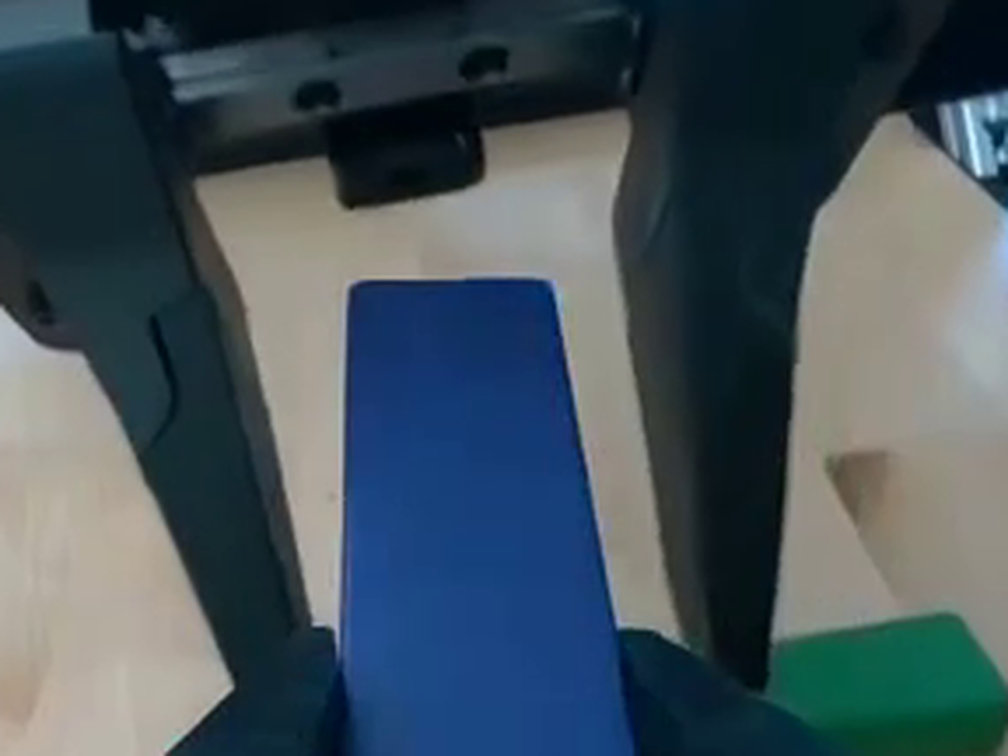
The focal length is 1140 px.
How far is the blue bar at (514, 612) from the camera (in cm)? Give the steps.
Real span ≈ 2.4 cm
Opposite edges: (340, 616), (609, 611)
Span in pixels = √((609 - 340)² + (616 - 611)²) = 269 px
Distance from the camera = focal length · real span / span in pixels = 1140 · 2.4 / 269 = 10.2 cm
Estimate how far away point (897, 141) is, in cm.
41.0
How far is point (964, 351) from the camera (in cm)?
30.2
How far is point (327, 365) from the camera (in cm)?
35.2
